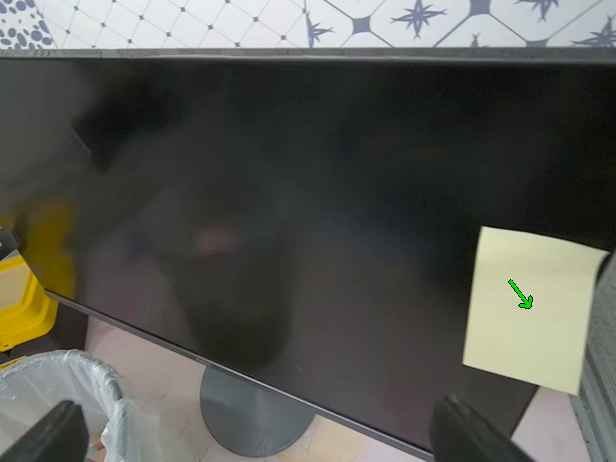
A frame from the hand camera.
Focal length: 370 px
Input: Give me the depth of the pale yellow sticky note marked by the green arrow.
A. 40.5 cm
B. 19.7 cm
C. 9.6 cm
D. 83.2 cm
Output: B.
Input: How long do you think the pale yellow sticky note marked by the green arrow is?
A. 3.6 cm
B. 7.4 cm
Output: B.
